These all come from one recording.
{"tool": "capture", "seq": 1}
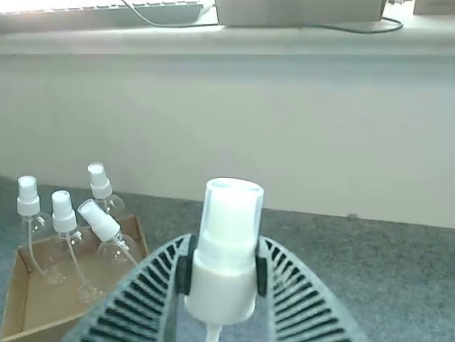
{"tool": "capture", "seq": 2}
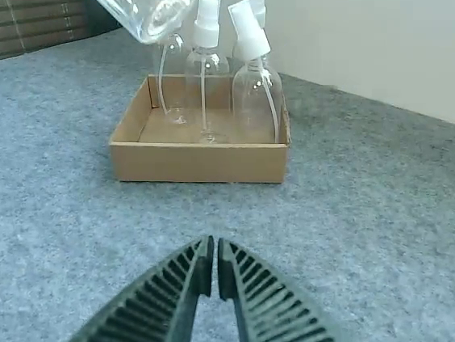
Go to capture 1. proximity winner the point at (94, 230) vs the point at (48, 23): The point at (94, 230).
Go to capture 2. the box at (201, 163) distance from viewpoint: 315 millimeters.
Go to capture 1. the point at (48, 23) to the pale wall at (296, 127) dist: 349 millimeters.
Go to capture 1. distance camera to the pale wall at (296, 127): 487 millimeters.
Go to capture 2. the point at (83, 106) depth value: 458 millimeters.
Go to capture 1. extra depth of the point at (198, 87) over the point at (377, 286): 80 millimeters.
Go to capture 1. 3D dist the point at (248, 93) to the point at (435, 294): 328 millimeters.
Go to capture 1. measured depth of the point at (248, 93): 481 millimeters.
